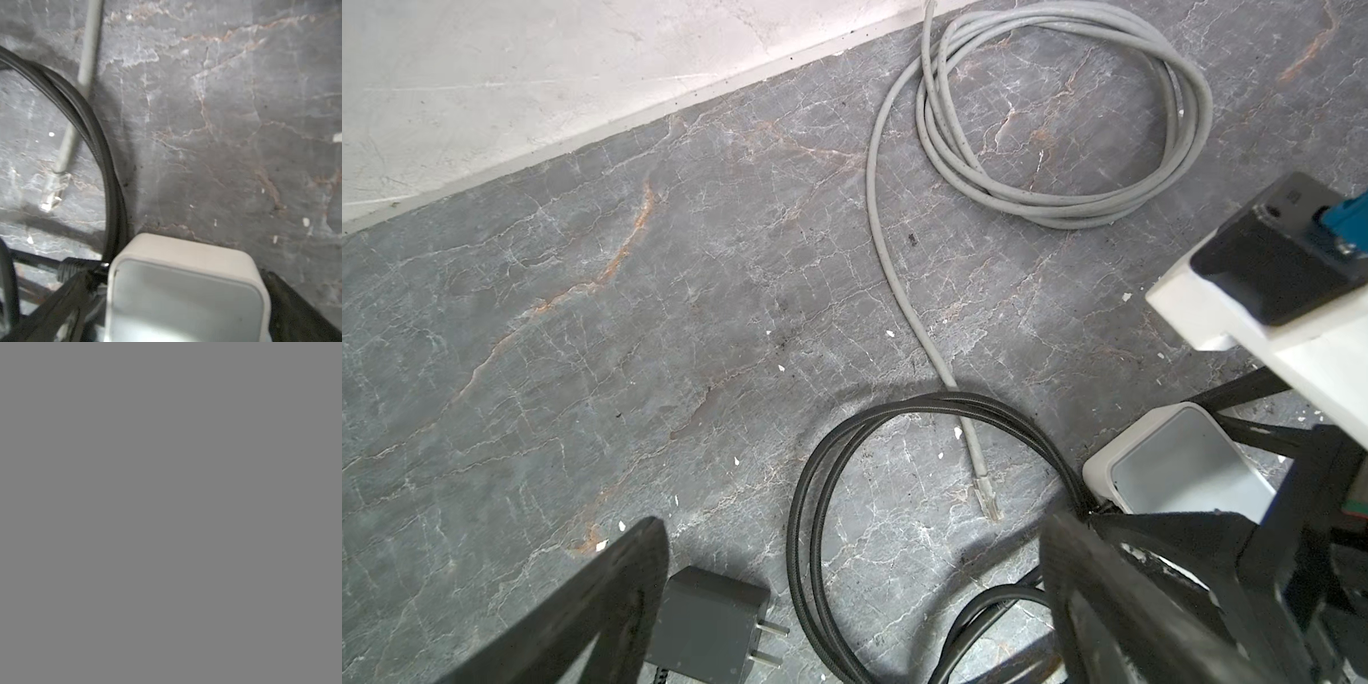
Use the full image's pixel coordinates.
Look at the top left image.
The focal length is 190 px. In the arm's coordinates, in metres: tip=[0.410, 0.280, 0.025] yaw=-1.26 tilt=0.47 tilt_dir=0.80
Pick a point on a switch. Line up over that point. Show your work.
Switch: pixel (186, 295)
Going straight down, the gripper lands at: (175, 281)
Error right in the image ≈ 0.008 m
Error up in the image ≈ 0.003 m
Image right, in the arm's axes = (cos(yaw), sin(yaw)) = (cos(-1.26), sin(-1.26)) = (0.306, -0.952)
Image up, in the arm's axes = (-sin(yaw), cos(yaw)) = (0.952, 0.306)
Move = error right × image right + error up × image up = 0.008 × (0.306, -0.952) + 0.003 × (0.952, 0.306) = (0.005, -0.007) m
Target = tip + move = (0.410, 0.280) + (0.005, -0.007) = (0.415, 0.273) m
Length of the move = √(0.005² + (-0.007)²) = 0.009 m
Lined up before the move (within 0.02 m)? 0.009 < 0.02, so yes
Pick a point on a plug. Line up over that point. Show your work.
Plug: pixel (53, 189)
Going straight down, the gripper lands at: (175, 281)
Error right in the image ≈ -0.081 m
Error up in the image ≈ 0.039 m
Image right, in the arm's axes = (cos(yaw), sin(yaw)) = (cos(-1.26), sin(-1.26)) = (0.306, -0.952)
Image up, in the arm's axes = (-sin(yaw), cos(yaw)) = (0.952, 0.306)
Move = error right × image right + error up × image up = -0.081 × (0.306, -0.952) + 0.039 × (0.952, 0.306) = (0.012, 0.089) m
Target = tip + move = (0.410, 0.280) + (0.012, 0.089) = (0.422, 0.369) m
Length of the move = √(0.012² + 0.089²) = 0.090 m
Lined up before the move (within 0.02 m)? 0.090 ≥ 0.02, so no
